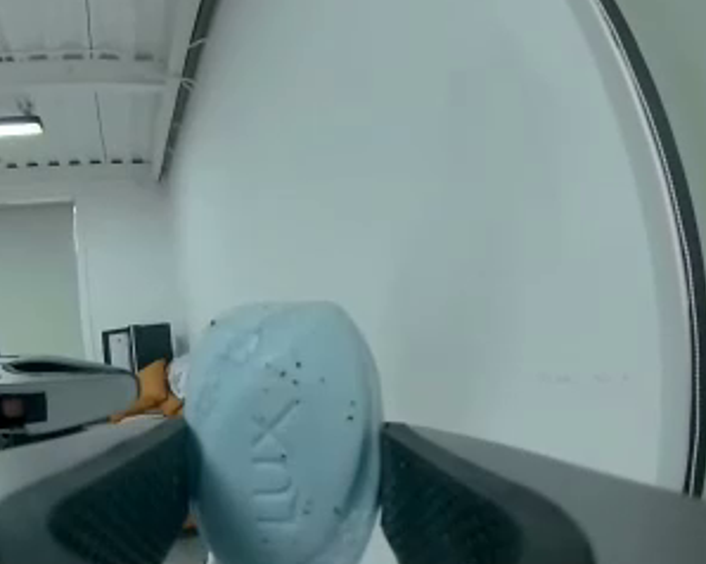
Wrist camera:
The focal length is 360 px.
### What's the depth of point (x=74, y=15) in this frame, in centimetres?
128.9 centimetres.

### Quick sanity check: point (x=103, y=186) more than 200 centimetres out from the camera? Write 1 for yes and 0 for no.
1

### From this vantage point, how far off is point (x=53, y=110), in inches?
79.5 inches.

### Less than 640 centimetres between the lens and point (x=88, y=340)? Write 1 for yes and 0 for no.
1

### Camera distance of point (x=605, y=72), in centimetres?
33.1 centimetres.

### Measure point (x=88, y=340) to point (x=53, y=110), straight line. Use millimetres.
2271 millimetres.

